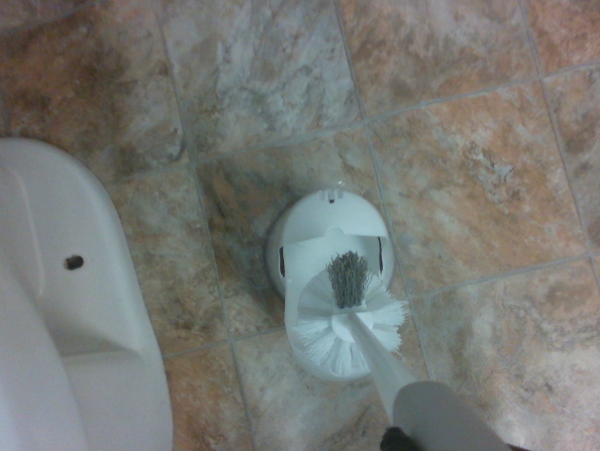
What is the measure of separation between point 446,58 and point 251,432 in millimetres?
462

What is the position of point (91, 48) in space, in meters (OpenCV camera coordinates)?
(-0.237, -0.202, 0.686)

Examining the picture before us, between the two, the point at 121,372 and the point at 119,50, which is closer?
the point at 121,372

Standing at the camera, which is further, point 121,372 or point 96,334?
point 96,334

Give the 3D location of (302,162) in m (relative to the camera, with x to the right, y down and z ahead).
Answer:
(0.003, -0.071, 0.673)

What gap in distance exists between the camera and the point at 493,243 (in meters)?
0.66

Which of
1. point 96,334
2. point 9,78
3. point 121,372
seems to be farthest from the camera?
point 9,78

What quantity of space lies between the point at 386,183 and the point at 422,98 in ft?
0.34

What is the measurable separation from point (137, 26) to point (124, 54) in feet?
0.12

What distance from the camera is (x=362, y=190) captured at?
668 mm

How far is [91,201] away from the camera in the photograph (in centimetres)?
65.6

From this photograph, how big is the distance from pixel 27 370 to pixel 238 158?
40.4 centimetres

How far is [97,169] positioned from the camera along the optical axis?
679 mm

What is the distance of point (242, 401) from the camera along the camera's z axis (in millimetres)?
650

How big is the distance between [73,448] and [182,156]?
408 millimetres

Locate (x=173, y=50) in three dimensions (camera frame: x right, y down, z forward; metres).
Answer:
(-0.143, -0.199, 0.684)

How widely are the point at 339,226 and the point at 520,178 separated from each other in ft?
0.95

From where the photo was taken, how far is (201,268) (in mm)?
666

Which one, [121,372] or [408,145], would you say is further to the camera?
[408,145]

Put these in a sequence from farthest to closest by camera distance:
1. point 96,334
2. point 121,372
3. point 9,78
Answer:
point 9,78
point 96,334
point 121,372

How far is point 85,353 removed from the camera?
23.86 inches

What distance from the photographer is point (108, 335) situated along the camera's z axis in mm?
640

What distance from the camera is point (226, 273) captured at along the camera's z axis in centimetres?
66.4
